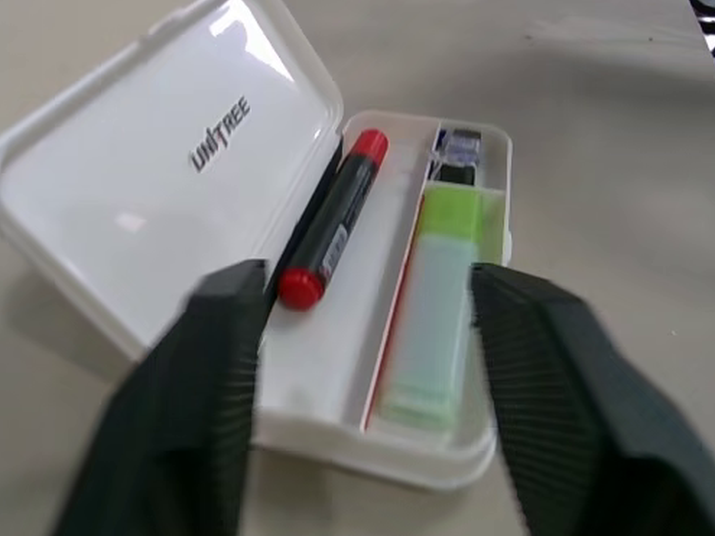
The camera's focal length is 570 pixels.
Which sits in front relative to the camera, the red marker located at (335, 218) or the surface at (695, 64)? red marker located at (335, 218)
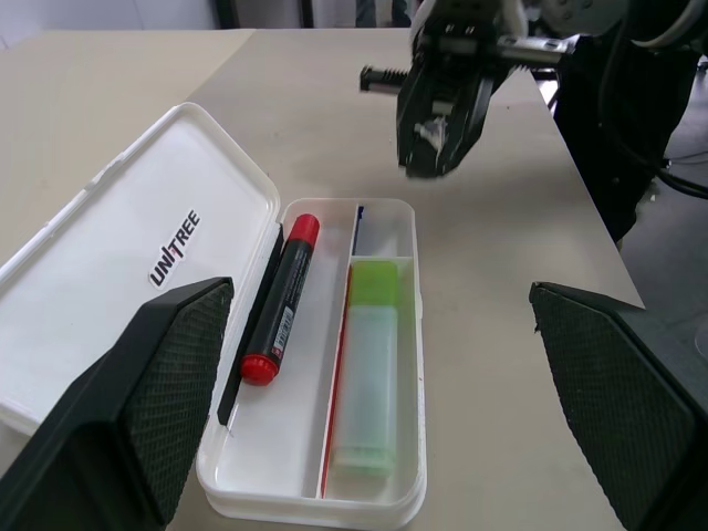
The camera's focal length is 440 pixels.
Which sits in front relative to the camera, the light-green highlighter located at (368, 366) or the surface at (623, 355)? surface at (623, 355)
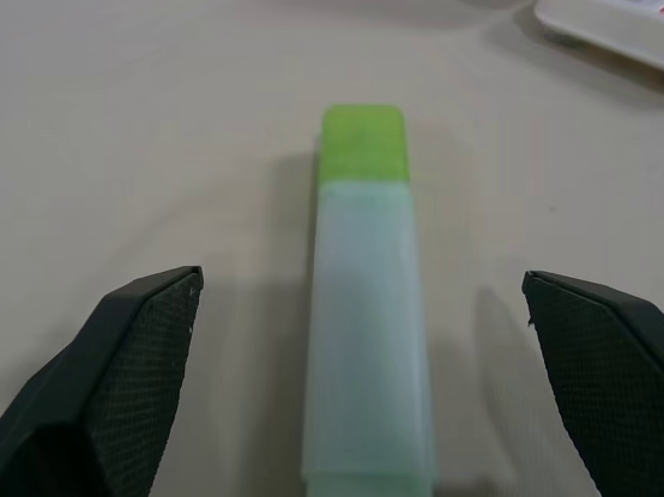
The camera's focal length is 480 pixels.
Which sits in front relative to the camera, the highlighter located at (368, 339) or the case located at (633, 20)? highlighter
